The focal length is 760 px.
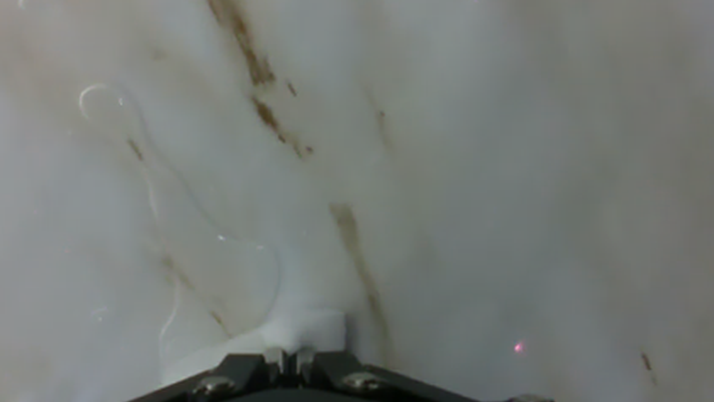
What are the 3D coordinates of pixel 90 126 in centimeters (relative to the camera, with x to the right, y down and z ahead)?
(-9.4, -2.6, 26.3)

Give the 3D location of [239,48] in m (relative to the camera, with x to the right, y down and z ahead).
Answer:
(-0.041, -0.053, 0.261)

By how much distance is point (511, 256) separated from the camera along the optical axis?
275 mm

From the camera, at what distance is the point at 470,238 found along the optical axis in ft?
0.896

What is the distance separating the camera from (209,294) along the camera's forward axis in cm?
27.0

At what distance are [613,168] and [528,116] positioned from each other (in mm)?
34

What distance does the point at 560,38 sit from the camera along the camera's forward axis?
26.7 cm

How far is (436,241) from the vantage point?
0.893 feet

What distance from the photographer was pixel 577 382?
280mm

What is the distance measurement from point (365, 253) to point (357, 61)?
0.067 metres

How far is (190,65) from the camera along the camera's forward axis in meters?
0.262

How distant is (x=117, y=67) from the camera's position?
0.857 feet

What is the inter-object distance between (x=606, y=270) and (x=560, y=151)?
0.044 metres

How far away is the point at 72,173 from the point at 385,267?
11.5 cm

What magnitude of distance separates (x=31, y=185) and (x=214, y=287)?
74 mm

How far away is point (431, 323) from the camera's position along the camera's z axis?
0.275m

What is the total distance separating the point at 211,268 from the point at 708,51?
18.7 cm

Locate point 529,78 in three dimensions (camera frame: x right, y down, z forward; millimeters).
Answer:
(60, -42, 268)
